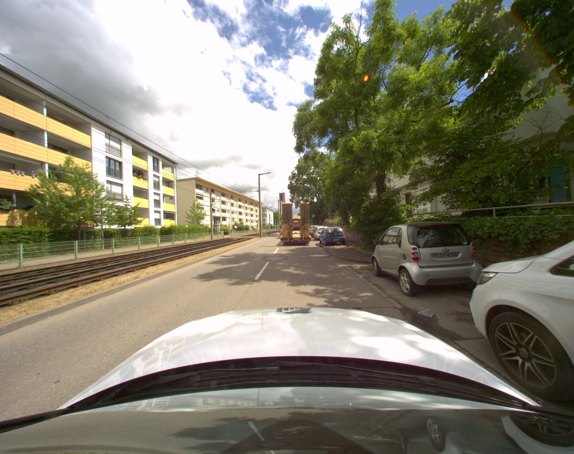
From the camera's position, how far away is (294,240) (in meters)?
17.4

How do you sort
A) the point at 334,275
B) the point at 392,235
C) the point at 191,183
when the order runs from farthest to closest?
the point at 191,183, the point at 334,275, the point at 392,235

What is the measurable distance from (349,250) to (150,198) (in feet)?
104

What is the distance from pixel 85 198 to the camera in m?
17.7

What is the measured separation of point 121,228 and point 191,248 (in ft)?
43.1

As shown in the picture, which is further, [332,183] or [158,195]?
[158,195]

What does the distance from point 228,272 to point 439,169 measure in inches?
295

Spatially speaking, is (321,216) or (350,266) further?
(321,216)

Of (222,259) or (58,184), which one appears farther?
(58,184)

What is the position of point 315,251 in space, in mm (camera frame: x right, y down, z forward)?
(1486, 1573, 13266)

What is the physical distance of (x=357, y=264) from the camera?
8.42m

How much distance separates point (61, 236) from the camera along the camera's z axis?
17.6 m

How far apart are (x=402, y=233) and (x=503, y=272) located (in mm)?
2768

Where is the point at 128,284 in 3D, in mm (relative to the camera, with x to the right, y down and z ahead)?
(-4306, 1520, 5682)

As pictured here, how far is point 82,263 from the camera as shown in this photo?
37.3 feet

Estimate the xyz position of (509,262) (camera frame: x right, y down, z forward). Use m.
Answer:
(2.21, 0.36, 2.17)

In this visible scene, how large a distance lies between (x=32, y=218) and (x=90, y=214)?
4.34m

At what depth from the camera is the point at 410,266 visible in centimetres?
448

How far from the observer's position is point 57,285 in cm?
694

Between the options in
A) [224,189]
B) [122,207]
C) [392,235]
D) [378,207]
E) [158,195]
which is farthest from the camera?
[224,189]

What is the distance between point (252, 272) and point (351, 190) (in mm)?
5174

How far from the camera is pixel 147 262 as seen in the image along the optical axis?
461 inches

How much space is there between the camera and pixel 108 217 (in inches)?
772
